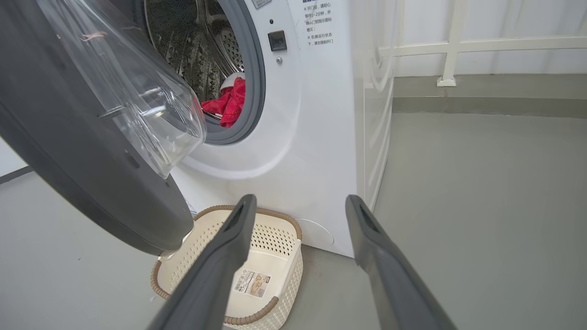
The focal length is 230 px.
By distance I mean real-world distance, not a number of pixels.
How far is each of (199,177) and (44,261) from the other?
72.7cm

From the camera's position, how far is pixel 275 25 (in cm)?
26.5

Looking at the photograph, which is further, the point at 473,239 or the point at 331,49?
the point at 473,239

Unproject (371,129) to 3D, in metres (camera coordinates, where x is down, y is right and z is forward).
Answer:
(-0.058, 0.136, 0.387)

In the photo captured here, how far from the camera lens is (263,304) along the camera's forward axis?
1.540 feet

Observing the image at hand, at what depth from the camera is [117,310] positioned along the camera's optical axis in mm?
543

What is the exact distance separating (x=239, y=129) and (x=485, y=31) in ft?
3.413

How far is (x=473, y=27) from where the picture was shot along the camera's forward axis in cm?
84.1

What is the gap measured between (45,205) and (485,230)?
168.9cm

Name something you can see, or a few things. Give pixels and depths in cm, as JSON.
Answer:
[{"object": "white railing", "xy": [458, 46], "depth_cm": 87.1}, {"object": "cream basket", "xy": [274, 270], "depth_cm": 52.4}]

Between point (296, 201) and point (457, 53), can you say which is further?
point (457, 53)

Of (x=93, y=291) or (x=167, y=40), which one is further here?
(x=93, y=291)

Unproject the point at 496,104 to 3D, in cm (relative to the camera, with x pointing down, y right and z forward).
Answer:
(-21.9, 76.4, 81.5)

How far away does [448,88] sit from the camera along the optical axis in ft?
3.037

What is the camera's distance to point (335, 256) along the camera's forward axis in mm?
526

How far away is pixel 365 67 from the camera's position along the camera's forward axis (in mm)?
286

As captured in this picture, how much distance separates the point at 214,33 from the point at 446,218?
784mm

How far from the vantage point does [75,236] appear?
806 millimetres
